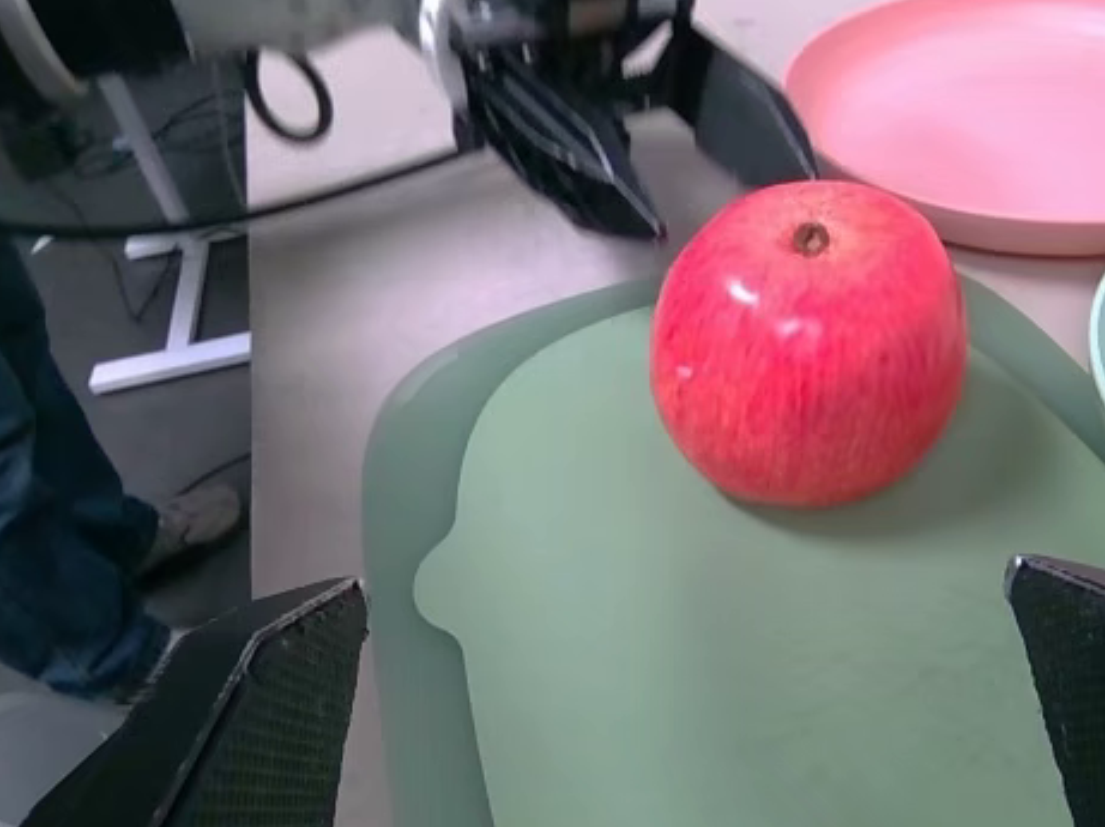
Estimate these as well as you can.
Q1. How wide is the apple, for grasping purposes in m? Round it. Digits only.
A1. 0.07

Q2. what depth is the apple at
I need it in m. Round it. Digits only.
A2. 0.21

